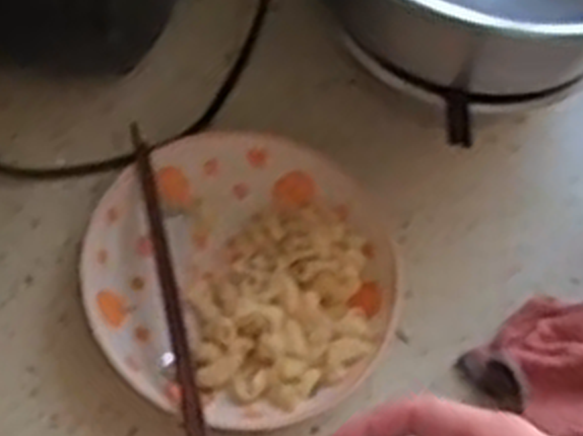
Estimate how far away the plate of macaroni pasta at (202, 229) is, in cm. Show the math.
Edges: (79, 282), (400, 282)
Physical size ≈ 20.8 cm
Apparent size = 400 - 79 = 321 px
Focal length ≈ 1220 px
Depth = focal length · physical size / apparent size = 1220 · 20.8 / 321 = 79.1 cm
